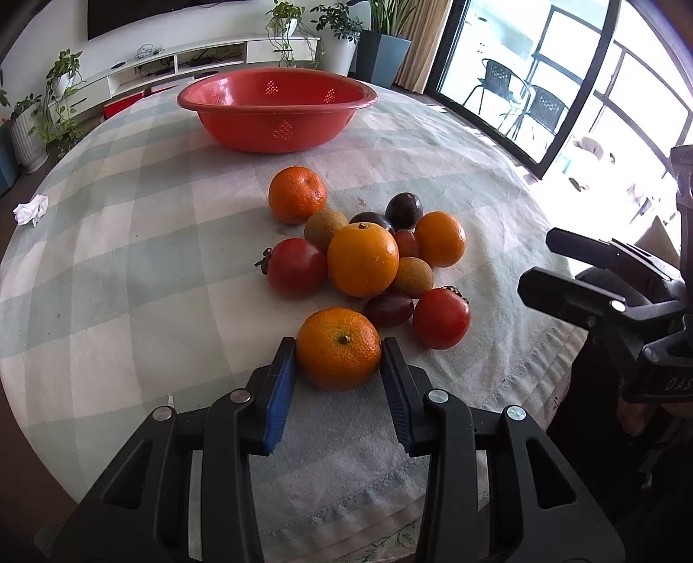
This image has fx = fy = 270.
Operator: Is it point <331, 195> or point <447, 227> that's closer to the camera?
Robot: point <447, 227>
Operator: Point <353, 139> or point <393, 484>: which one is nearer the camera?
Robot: point <393, 484>
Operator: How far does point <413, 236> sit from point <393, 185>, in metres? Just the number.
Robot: 0.087
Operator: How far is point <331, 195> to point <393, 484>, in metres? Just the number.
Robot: 0.197
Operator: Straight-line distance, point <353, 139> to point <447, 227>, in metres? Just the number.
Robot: 0.173
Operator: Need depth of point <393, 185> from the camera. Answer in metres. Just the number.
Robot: 0.228
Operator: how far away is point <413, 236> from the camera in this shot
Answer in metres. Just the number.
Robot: 0.163
